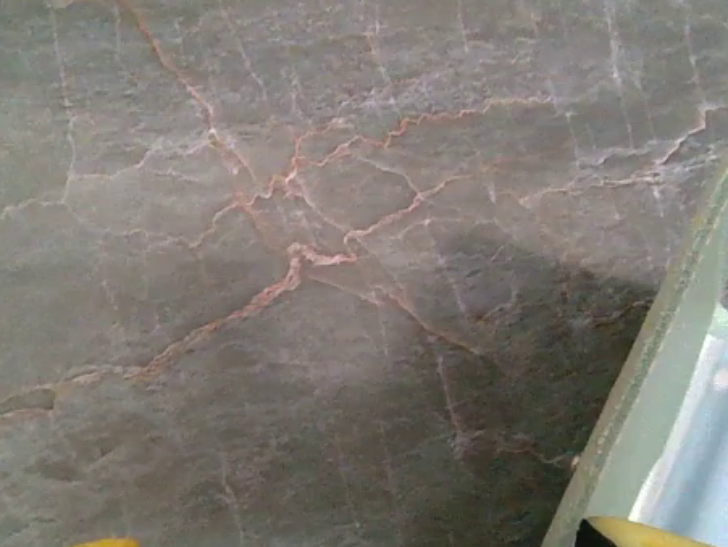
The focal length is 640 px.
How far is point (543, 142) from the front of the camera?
147 mm

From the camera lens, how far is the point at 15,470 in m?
0.116

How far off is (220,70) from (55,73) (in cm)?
3.1

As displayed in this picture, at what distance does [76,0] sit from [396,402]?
0.335 feet

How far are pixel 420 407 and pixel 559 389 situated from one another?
0.034m

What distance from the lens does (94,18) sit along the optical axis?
125mm

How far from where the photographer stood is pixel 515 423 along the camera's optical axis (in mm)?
142

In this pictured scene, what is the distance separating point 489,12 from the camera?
14.5 cm

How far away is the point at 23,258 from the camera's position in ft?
0.389

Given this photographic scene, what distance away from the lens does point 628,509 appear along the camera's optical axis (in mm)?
142

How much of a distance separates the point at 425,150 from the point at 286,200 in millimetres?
32

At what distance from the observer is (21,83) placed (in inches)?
4.75

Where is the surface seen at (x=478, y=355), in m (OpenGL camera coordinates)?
(0.025, -0.018, -0.140)

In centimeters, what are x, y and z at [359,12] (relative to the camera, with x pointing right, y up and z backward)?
(-0.1, 5.5, -13.8)

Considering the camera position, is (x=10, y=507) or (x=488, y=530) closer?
(x=10, y=507)

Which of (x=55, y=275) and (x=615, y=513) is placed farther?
(x=615, y=513)

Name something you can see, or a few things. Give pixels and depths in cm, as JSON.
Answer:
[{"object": "grey marble table", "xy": [246, 252], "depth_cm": 12.9}]
